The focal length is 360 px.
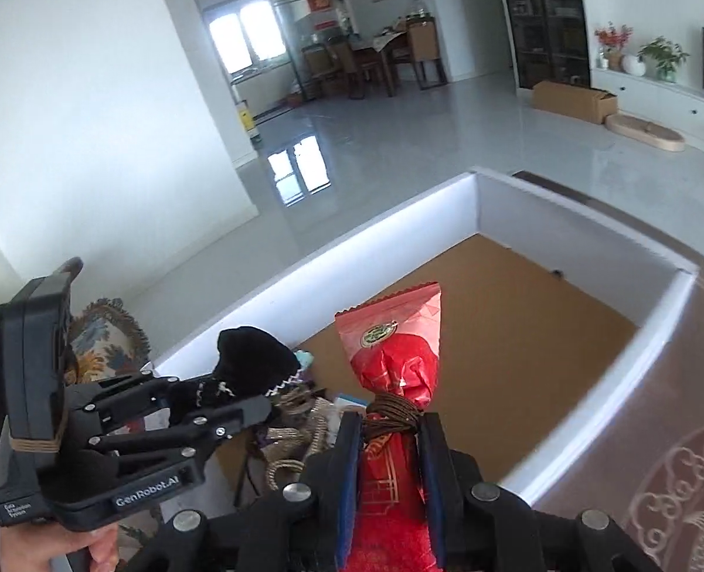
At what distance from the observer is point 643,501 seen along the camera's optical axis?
0.177 m

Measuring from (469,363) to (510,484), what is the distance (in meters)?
0.183

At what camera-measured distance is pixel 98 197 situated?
1471 mm

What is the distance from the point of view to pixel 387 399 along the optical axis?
118mm

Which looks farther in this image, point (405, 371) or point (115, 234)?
point (115, 234)

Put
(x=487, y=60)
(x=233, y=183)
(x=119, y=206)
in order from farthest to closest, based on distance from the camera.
(x=487, y=60), (x=233, y=183), (x=119, y=206)

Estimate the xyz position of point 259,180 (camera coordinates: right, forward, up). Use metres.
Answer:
(-0.724, 2.661, 0.829)

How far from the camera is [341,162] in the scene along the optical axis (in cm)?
244.0

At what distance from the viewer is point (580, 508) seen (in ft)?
0.653

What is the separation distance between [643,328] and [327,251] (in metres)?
0.329

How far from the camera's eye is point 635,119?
71.09 inches

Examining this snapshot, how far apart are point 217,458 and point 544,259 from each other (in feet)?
1.513

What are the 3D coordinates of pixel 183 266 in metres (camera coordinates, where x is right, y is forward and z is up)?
(-1.009, 1.997, 0.136)

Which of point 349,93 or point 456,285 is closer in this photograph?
point 456,285

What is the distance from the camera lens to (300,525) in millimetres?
67

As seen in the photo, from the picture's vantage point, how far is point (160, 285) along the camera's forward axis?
1.943 metres

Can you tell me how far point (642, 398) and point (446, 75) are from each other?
168.57 inches

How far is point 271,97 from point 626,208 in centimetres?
470.6

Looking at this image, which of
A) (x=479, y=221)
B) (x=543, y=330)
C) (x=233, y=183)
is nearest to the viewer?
(x=543, y=330)

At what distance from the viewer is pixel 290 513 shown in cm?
6.7

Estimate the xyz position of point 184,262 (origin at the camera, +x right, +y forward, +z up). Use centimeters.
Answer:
(-99.8, 198.4, 15.9)

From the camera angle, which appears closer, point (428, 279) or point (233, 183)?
point (428, 279)

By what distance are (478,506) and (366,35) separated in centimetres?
550.8
